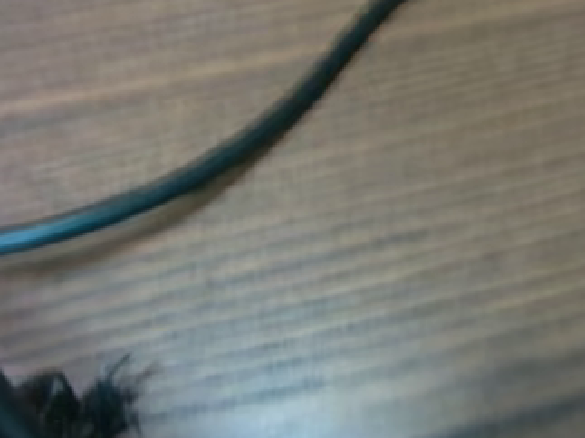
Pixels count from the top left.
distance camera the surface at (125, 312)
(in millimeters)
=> around 111 mm
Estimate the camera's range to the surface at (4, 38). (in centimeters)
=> around 14.9 cm
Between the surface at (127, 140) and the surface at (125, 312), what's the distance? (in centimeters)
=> around 3.8 cm
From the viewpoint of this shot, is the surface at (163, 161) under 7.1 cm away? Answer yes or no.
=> no
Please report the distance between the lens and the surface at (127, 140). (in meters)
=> around 0.129 m
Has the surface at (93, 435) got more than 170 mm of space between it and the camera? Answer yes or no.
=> no
